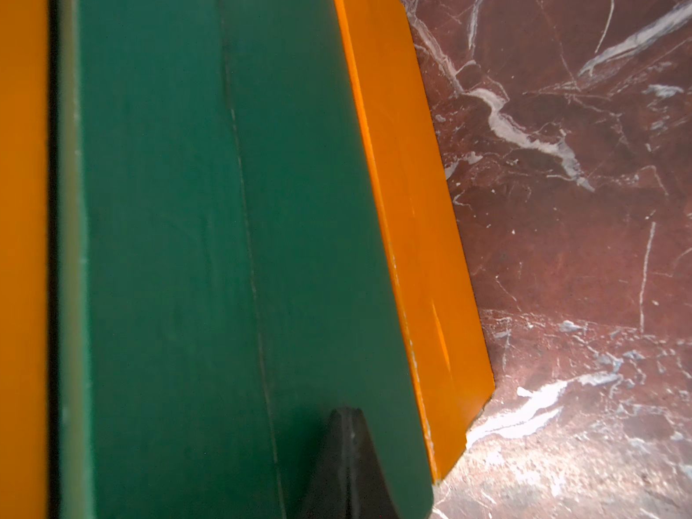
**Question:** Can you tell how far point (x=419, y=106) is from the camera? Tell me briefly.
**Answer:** Point (x=419, y=106) lies at roughly 237 mm from the camera.

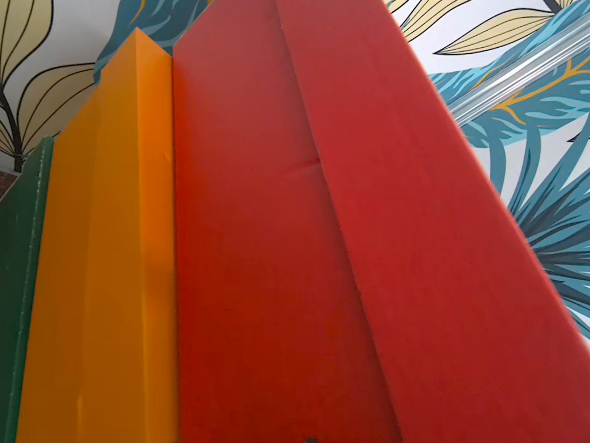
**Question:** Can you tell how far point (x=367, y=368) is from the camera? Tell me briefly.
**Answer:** Point (x=367, y=368) lies at roughly 96 mm from the camera.

